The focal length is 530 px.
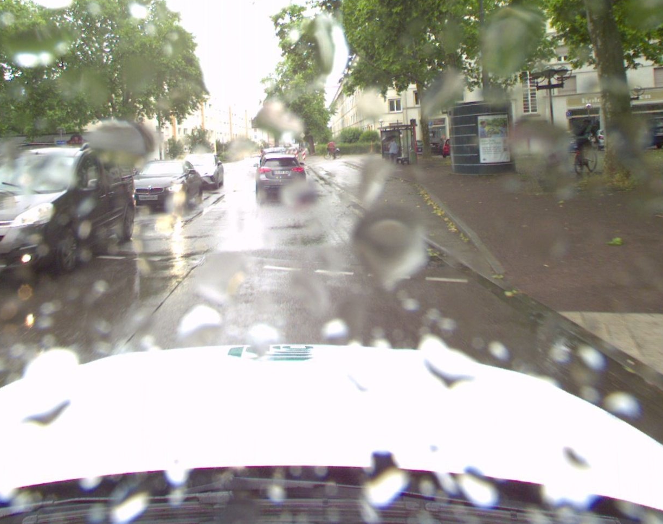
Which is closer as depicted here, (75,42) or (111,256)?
(111,256)

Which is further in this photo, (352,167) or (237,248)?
(352,167)

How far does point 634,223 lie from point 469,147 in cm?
1186

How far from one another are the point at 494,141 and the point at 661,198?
854 centimetres

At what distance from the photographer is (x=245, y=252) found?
305 inches

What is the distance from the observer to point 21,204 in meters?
6.09

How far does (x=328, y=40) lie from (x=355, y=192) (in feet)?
46.8

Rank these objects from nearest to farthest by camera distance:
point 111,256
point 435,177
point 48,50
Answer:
point 111,256
point 435,177
point 48,50

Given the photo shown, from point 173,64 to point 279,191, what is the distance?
26410 millimetres

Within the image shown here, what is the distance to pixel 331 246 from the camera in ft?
27.8

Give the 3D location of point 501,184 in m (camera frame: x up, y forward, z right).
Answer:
(2.32, 16.22, 4.92)

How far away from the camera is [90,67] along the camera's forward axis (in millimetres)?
42133

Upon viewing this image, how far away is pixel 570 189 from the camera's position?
13932mm

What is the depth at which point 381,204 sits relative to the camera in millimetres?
14150

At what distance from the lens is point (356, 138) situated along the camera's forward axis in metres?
63.9

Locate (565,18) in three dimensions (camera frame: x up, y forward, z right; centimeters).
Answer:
(901, 1965, 876)

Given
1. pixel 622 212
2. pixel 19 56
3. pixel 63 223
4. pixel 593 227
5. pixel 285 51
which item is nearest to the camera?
pixel 63 223

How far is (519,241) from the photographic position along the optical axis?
7.82 m

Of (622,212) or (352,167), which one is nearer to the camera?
(622,212)

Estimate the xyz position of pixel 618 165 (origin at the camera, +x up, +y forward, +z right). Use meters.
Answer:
(2.58, 14.60, 7.39)

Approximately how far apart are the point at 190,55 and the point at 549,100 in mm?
34544

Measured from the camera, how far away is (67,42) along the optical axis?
45670 millimetres

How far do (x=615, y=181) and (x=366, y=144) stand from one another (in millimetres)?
46267
